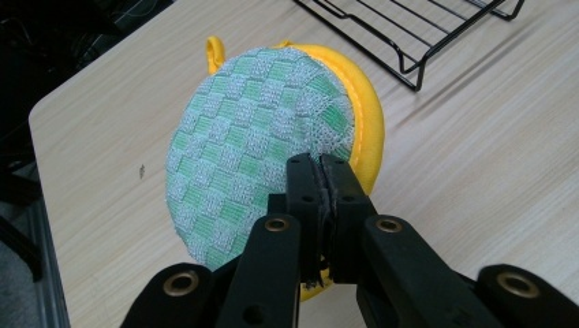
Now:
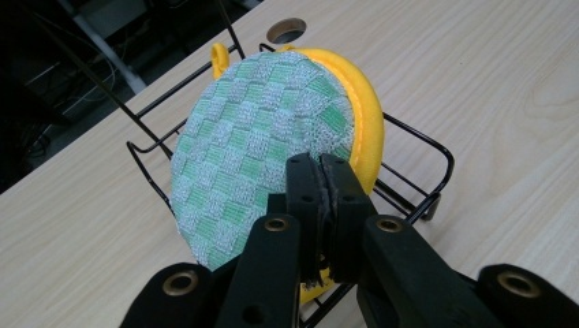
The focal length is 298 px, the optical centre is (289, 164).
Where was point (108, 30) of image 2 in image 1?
out of view
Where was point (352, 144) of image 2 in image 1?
moved
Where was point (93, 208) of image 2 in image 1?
[220, 34]
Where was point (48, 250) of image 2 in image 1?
[188, 62]
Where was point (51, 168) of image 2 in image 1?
[173, 11]
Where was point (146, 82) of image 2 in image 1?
out of view
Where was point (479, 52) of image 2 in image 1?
out of view
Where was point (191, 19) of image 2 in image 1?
out of view
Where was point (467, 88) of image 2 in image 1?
out of view
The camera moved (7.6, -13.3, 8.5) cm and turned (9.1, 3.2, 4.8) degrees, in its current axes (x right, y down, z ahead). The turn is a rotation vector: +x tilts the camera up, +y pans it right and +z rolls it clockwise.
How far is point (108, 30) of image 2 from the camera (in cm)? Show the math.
Match in image 1: out of view, so can't triangulate
Depth: about 133.6 cm
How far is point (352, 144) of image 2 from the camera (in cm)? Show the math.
Match in image 1: it moved, so can't triangulate
Depth: about 12.4 cm
